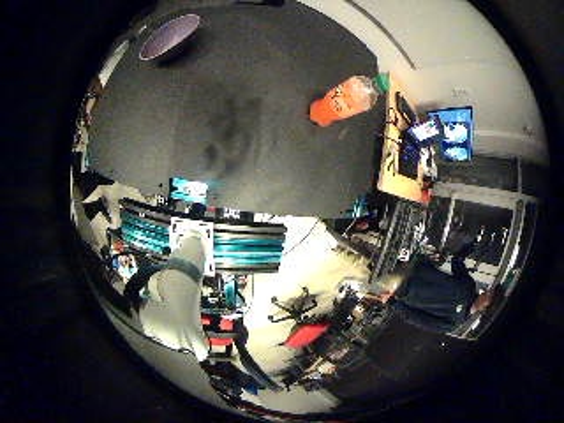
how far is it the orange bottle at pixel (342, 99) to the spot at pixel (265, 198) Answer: Around 11.0 inches.
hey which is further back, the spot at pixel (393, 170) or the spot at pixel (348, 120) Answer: The spot at pixel (393, 170).
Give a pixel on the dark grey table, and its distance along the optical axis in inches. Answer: (221, 104), 10.1 inches
